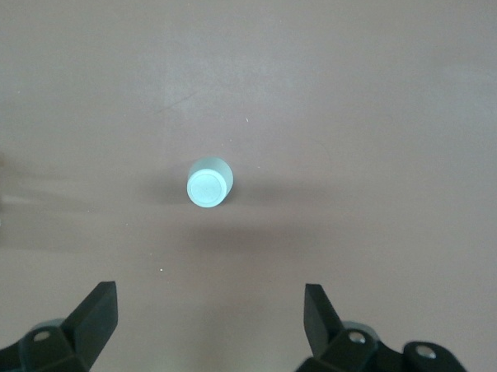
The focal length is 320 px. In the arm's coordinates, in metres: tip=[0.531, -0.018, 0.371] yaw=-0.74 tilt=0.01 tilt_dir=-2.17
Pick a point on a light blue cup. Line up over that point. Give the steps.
Light blue cup: at (210, 179)
Going straight down, the gripper lands at: (225, 192)
Error right in the picture ≈ -0.020 m
Error up in the picture ≈ 0.019 m
Picture right, in the arm's axes = (cos(yaw), sin(yaw)) = (cos(-0.74), sin(-0.74)) = (0.738, -0.674)
Picture up, in the arm's axes = (-sin(yaw), cos(yaw)) = (0.674, 0.738)
Move = error right * picture right + error up * picture up = -0.020 * (0.738, -0.674) + 0.019 * (0.674, 0.738) = (-0.002, 0.028) m
Goal = tip + move = (0.531, -0.018) + (-0.002, 0.028) = (0.529, 0.010) m
Distance to move = sqrt((-0.002)^2 + 0.028^2) = 0.028 m
Lined up to begin with (within 0.02 m)? 0.028 >= 0.02, so no
